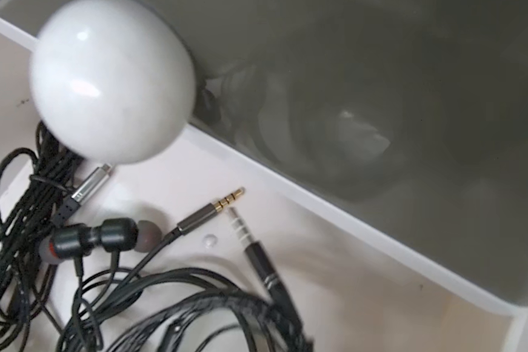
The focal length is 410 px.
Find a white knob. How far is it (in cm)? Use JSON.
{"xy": [110, 60], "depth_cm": 6.6}
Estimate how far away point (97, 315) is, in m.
0.150
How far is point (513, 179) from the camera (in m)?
0.058
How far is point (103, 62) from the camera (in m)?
0.066
